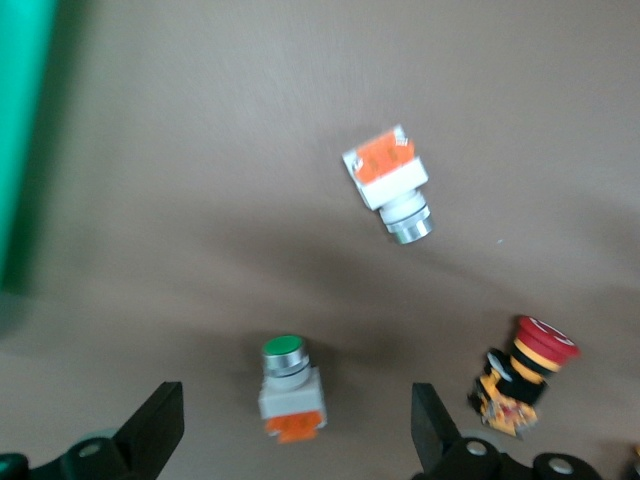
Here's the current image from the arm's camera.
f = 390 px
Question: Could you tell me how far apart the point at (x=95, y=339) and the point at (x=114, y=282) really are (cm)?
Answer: 4.3 centimetres.

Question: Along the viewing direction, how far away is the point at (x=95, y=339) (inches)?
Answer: 10.1 inches.

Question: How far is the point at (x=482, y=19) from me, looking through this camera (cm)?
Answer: 22.5 centimetres.

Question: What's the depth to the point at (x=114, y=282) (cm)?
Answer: 25.0 centimetres.

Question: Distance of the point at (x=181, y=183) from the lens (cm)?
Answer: 23.9 centimetres.

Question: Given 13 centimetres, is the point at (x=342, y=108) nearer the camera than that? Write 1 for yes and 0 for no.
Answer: 0

